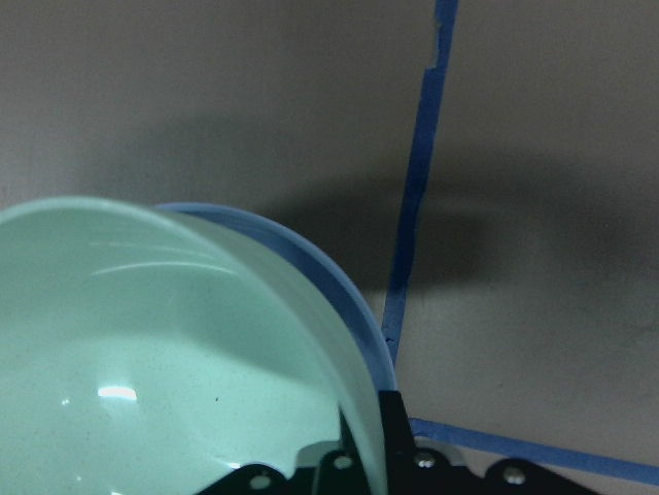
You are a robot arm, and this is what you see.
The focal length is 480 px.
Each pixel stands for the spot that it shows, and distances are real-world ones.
The distance separating the spot at (x=554, y=334) and the spot at (x=136, y=161) is roughly 0.22 m.
By my estimate, the spot at (x=127, y=433) is 0.20 m from the camera.
The camera sees the spot at (x=554, y=334) at a depth of 0.23 m.
The distance from the camera to the spot at (x=115, y=284) is 0.19 m.
The spot at (x=131, y=32) has a depth from the camera of 0.24 m.
The z-distance from the camera to the spot at (x=136, y=161) is 0.24 m.
The spot at (x=231, y=248) is at a depth of 0.16 m.
